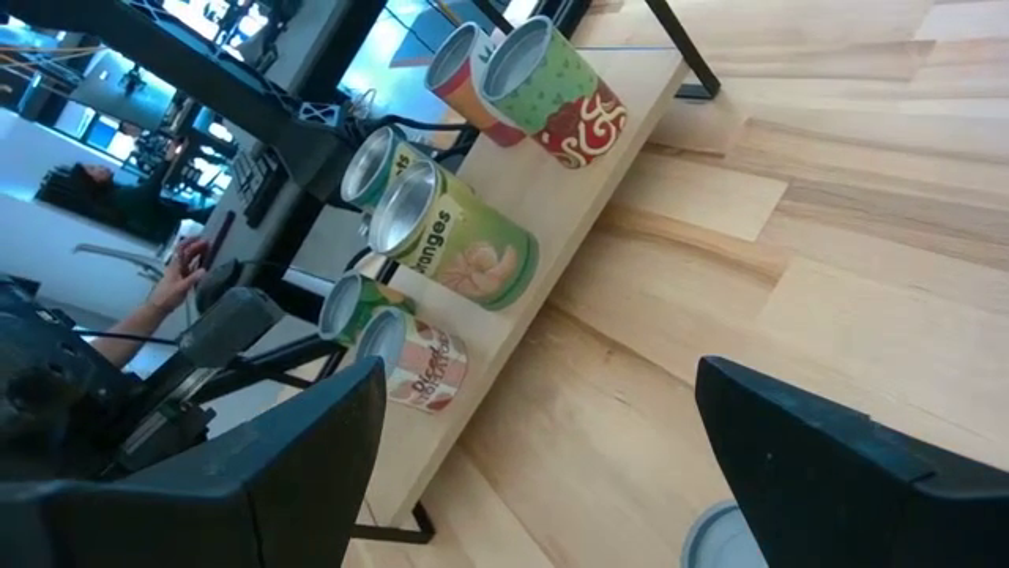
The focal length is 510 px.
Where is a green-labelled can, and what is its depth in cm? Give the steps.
Pixel: (387, 155)
Endpoints: (344, 199), (406, 139)
Span in pixels = √((406 - 344)² + (199 - 139)²) = 86 px
True span ≈ 7.0 cm
Distance = focal length · true span / span in pixels = 510 · 7.0 / 86 = 41.5 cm
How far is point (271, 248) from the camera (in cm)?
82.9
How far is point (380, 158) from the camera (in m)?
0.406
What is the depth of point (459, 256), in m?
0.331
